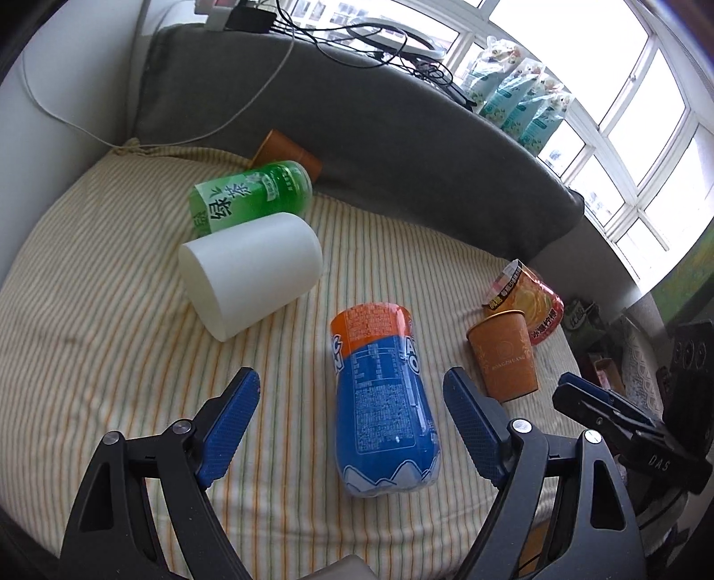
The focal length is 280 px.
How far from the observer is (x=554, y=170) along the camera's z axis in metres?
1.076

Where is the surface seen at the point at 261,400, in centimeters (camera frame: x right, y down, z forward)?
(-6.4, 7.2, 17.5)

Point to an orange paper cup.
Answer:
(504, 355)

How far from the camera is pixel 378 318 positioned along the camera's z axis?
0.597 feet

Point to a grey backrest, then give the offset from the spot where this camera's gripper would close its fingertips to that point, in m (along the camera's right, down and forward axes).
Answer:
[400, 133], offset (0.068, -0.264, 0.203)

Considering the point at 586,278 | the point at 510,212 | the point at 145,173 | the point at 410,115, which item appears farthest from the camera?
the point at 586,278

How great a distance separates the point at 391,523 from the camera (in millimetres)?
147

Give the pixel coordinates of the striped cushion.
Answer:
(111, 339)

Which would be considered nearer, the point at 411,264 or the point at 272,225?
the point at 272,225

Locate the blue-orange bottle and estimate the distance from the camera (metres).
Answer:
[383,405], 0.145 metres

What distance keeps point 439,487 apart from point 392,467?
0.100 metres

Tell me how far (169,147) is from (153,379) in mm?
351

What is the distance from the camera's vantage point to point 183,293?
196 mm

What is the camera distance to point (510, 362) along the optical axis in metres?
0.226

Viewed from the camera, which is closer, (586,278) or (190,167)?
(190,167)

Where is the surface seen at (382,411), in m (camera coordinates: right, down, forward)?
(0.017, 0.064, 0.143)

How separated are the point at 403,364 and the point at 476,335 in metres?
0.137

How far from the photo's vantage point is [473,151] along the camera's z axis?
0.352 metres

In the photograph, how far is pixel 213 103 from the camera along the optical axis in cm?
27.6

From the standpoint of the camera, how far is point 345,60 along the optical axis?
0.819 ft

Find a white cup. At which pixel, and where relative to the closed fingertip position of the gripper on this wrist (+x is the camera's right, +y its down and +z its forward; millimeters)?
[249, 271], offset (-64, -50, 32)

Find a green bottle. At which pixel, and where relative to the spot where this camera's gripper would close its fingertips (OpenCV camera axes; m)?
[249, 196], offset (-0.090, -0.123, 0.088)

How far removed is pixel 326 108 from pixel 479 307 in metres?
0.336
